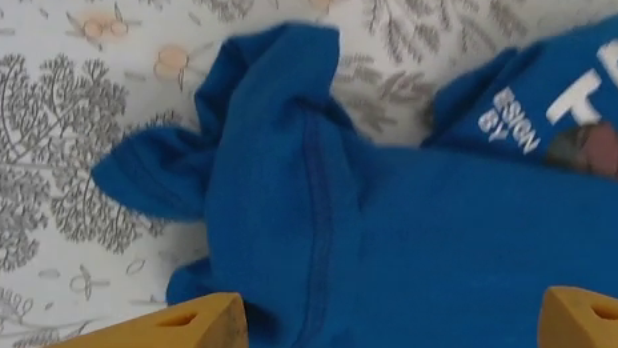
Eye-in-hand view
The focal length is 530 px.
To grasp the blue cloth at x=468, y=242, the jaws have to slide right.
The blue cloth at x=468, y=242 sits 20 cm from the camera.
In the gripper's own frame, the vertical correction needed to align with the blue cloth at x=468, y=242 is 6 cm down.
